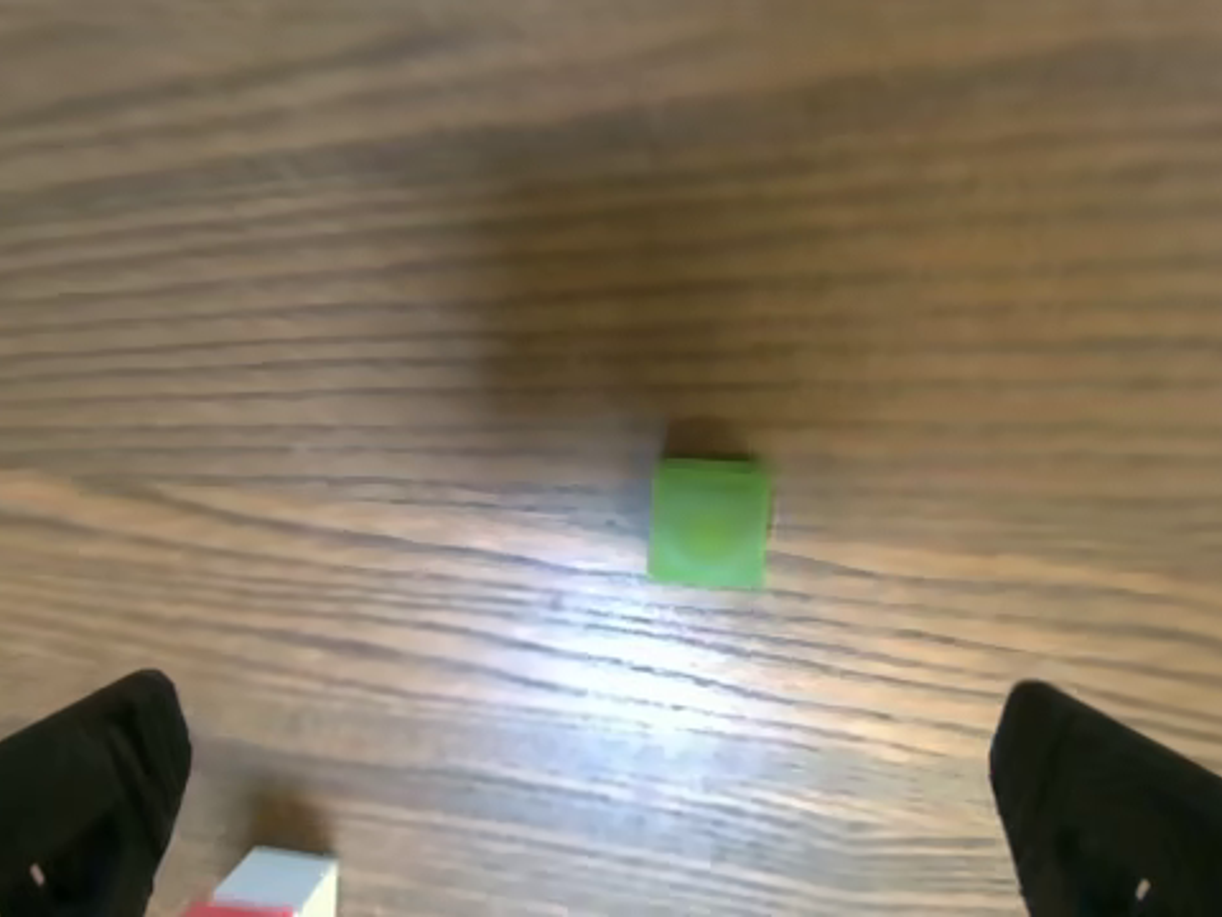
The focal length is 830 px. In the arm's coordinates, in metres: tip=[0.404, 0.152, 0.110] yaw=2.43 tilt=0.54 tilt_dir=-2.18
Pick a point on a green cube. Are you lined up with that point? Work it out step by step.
Green cube: at (709, 495)
Where the gripper would land: (648, 561)
Error right in the picture ≈ 0.014 m
Error up in the picture ≈ 0.016 m
Picture right, in the arm's axes = (cos(yaw), sin(yaw)) = (cos(2.43), sin(2.43)) = (-0.757, 0.653)
Picture up, in the arm's axes = (-sin(yaw), cos(yaw)) = (-0.653, -0.757)
Move = error right × picture right + error up × picture up = 0.014 × (-0.757, 0.653) + 0.016 × (-0.653, -0.757) = (-0.021, -0.003) m
New position = tip + move = (0.404, 0.152) + (-0.021, -0.003) = (0.383, 0.149) m
Distance to move = √((-0.021)² + (-0.003)²) = 0.021 m
Lined up (within 0.02 m)? 0.021 ≥ 0.02, so no
